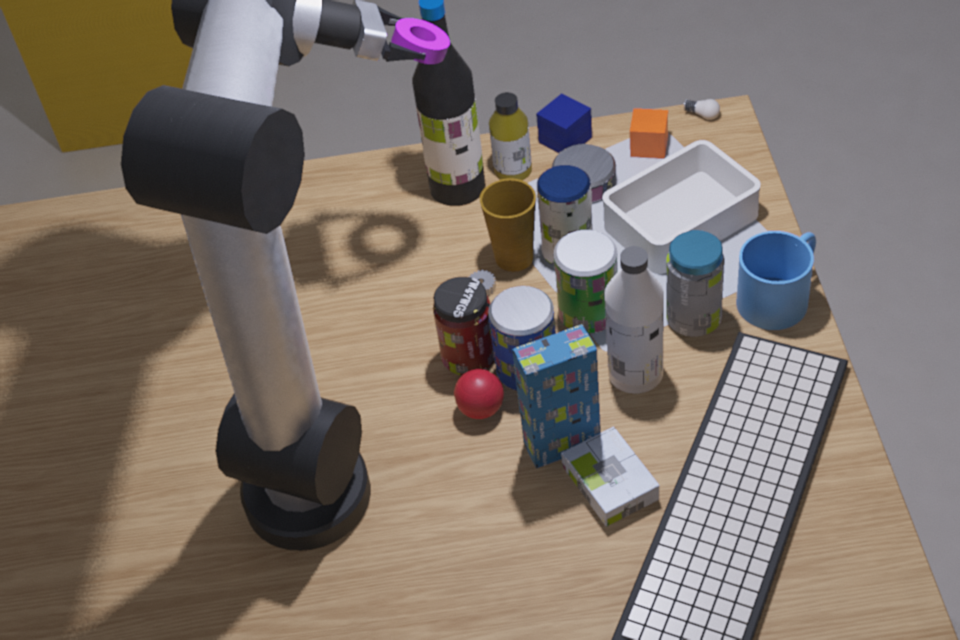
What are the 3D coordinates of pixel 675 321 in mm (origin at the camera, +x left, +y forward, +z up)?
(-231, 1645, -2)

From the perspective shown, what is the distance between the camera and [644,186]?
1.79m

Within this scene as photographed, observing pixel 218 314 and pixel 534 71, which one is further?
pixel 534 71

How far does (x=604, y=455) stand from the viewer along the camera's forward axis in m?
1.52

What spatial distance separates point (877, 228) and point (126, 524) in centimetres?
180.8

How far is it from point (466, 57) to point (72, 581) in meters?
2.08

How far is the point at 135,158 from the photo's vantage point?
3.828 feet

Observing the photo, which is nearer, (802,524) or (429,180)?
(802,524)

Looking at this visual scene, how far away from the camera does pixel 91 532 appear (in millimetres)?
1552

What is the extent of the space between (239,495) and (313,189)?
49.8 centimetres

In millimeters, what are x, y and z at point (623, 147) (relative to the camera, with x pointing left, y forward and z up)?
(-195, 1888, 234)

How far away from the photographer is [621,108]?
3.15m

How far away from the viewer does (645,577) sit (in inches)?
56.42

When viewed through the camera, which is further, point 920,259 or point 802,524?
point 920,259

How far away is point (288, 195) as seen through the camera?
3.992ft

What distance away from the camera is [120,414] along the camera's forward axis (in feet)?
5.45

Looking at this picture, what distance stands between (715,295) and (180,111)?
0.70m
